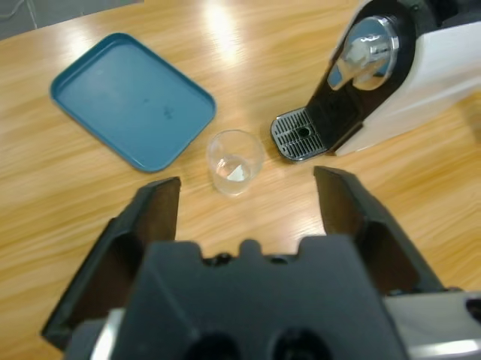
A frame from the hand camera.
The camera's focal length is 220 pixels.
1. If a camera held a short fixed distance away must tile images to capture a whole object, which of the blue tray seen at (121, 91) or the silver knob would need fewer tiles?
the silver knob
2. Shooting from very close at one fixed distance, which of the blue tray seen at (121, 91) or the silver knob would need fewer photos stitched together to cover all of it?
the silver knob
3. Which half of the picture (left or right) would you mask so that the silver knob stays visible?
left
